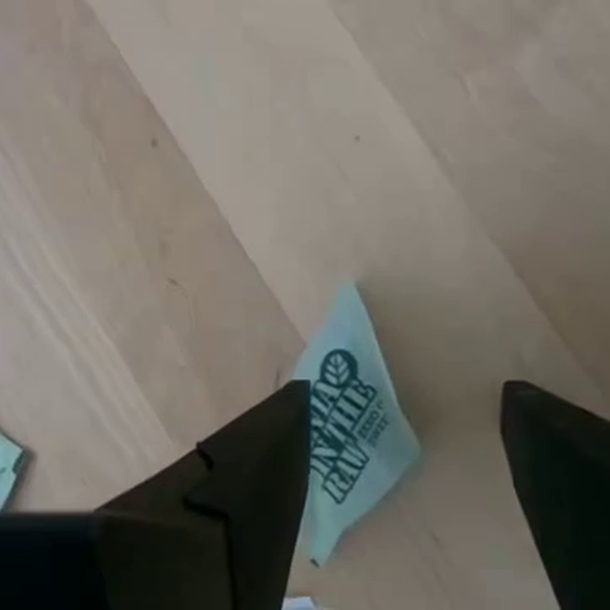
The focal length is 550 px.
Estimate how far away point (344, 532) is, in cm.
12.0
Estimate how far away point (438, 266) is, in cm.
10.6
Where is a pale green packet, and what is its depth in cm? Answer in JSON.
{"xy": [363, 443], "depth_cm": 11.3}
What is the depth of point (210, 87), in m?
0.12
